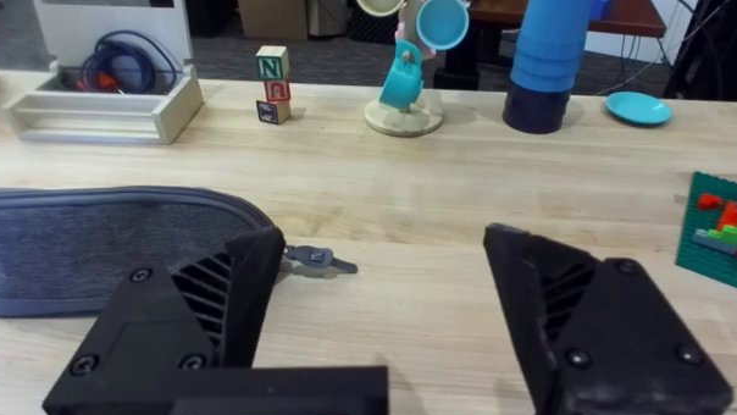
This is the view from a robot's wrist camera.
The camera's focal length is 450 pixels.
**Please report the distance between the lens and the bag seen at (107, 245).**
Approximately 31 cm.

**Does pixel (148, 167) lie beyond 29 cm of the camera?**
Yes.

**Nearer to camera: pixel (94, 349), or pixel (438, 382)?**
Pixel (94, 349).

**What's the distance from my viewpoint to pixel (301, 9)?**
Approximately 299 cm.

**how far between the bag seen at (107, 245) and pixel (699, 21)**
Approximately 232 cm.

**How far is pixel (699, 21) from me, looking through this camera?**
Approximately 182 cm.

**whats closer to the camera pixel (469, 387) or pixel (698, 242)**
Pixel (469, 387).

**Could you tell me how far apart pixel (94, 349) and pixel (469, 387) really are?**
Approximately 24 cm.

